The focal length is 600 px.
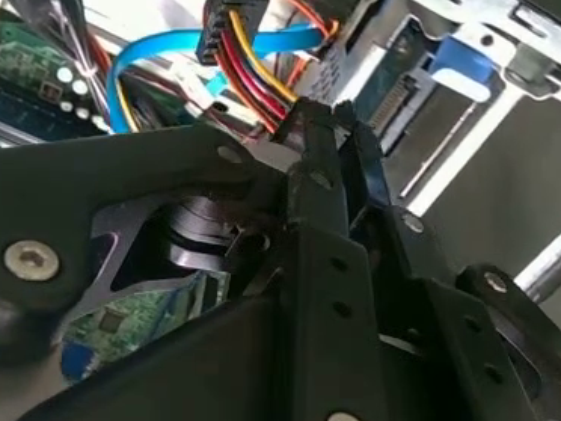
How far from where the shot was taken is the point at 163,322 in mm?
420

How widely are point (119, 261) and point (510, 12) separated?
107 mm

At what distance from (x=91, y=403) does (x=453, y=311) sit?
0.184ft

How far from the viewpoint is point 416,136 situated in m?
0.18

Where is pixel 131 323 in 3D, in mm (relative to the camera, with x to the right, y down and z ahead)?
(-106, 81, 435)

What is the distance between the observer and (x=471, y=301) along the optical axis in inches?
3.90

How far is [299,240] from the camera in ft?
0.30

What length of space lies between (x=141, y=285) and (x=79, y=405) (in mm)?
43

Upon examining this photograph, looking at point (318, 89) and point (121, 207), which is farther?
point (318, 89)

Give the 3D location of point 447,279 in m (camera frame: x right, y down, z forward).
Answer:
(0.032, 0.013, 0.114)

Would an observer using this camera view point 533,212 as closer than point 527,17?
No

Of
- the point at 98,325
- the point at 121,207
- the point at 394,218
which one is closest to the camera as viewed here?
the point at 121,207

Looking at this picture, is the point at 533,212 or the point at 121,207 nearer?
the point at 121,207

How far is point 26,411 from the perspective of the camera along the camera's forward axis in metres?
0.07

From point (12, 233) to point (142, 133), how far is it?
33 millimetres

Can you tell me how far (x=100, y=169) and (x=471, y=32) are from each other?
0.11 m

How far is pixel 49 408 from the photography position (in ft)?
0.20

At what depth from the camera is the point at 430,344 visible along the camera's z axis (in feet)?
0.30

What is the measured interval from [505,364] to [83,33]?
0.22 m

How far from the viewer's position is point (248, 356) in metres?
0.08

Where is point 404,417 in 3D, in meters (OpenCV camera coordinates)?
(0.016, 0.027, 0.080)

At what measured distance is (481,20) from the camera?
0.14 meters

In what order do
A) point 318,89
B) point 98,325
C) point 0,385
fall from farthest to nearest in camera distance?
point 98,325, point 318,89, point 0,385
